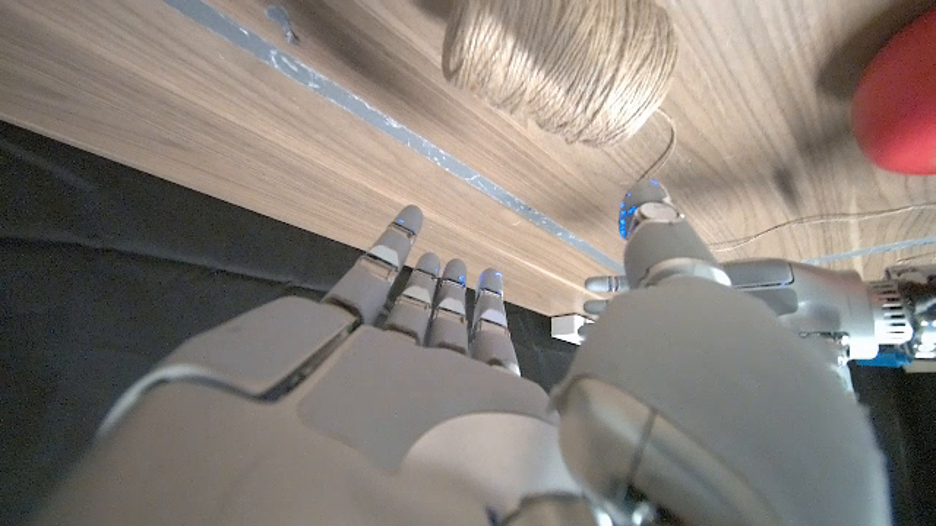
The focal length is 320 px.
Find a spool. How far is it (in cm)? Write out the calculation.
Position in the image: (566, 60)
Edge pixels: (443, 73), (670, 73)
Size in the image = 670 - 443 = 227 px
True size ≈ 10.5 cm
Depth = focal length × true size / size in the image = 320 × 10.5 / 227 = 14.8 cm
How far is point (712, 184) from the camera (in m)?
0.315
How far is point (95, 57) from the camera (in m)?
0.237
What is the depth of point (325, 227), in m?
0.453
